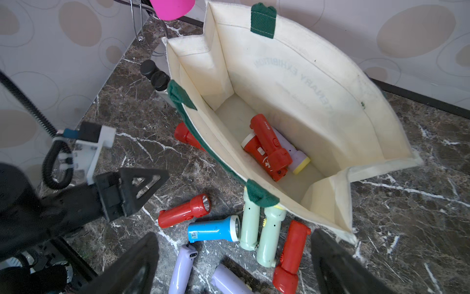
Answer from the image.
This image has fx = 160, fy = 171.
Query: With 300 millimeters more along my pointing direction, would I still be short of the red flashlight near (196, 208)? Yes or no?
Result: no
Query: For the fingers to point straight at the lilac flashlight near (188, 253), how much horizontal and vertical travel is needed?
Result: You point straight at the lilac flashlight near (188, 253) after moving 99 millimeters to the left and 261 millimeters down.
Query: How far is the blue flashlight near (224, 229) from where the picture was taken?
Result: The z-distance from the camera to the blue flashlight near (224, 229) is 345 millimeters.
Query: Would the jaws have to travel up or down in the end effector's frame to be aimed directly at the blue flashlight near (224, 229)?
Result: To aim directly at the blue flashlight near (224, 229), the end effector must shift, in its own frame, down.
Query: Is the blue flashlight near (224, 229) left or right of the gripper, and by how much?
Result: Seen from the wrist camera, the blue flashlight near (224, 229) is offset from the fingertips by 22 millimeters to the left.
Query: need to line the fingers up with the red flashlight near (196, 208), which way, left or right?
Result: To center on the red flashlight near (196, 208), the arm must translate left.
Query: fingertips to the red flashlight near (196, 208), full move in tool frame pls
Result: Measured from the fingertips in the gripper's own frame, the red flashlight near (196, 208) lies 85 millimeters to the left, 190 millimeters down and 204 millimeters forward.
